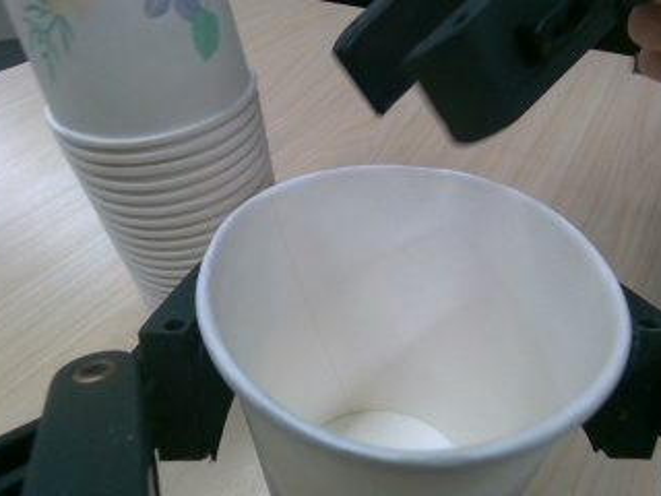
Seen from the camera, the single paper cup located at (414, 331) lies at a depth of 106mm.
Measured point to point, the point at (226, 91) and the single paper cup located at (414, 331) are 98mm apart.
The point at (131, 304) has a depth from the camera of 222mm.
